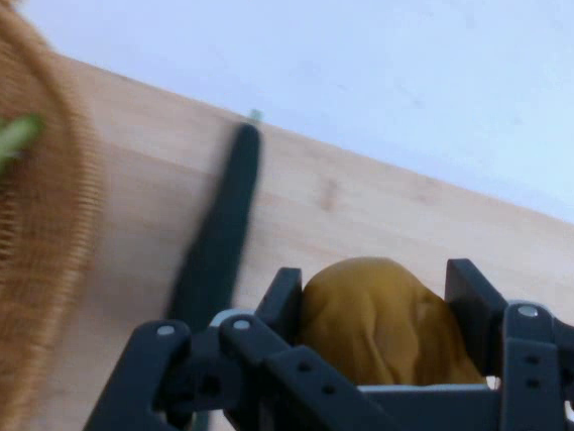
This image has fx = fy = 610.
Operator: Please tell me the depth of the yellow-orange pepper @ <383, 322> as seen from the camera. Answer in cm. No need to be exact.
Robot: ~16 cm
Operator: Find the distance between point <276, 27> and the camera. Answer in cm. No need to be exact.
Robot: ~42 cm
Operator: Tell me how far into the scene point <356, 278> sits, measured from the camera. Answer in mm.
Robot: ~175 mm
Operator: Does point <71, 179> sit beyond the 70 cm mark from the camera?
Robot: no
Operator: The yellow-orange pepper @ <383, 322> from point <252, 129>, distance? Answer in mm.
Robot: ~222 mm
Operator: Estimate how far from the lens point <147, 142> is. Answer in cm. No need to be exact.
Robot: ~37 cm
